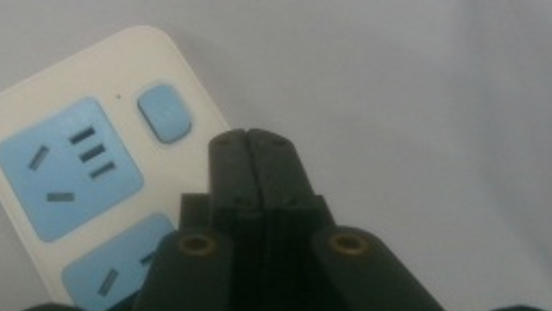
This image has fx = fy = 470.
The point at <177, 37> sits 17.7 cm from the camera.
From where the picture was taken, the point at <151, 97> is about 13.9 cm away.
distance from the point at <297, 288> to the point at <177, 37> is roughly 12.5 cm
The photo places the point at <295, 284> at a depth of 8.2 cm.
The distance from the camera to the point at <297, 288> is 8.2 cm.
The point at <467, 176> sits 19.3 cm from the camera.
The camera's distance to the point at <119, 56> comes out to 14.1 cm.
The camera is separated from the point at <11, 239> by 14.8 cm.
